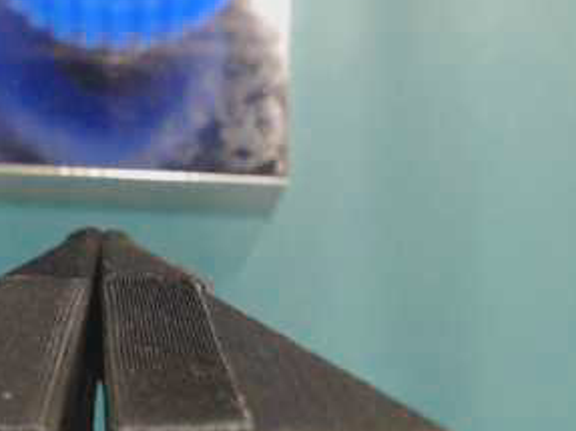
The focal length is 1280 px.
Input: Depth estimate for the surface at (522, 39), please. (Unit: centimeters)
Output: Roughly 34.5cm from the viewpoint.
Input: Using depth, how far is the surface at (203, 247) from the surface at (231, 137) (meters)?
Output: Around 0.028m, point to point.
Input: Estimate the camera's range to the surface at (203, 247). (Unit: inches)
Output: Estimated at 12.3in.
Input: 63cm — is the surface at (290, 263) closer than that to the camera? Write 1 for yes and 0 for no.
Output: 1
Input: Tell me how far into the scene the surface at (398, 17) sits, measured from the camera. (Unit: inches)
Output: Close to 13.5in.
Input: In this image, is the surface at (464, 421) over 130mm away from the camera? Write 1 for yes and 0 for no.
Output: 1
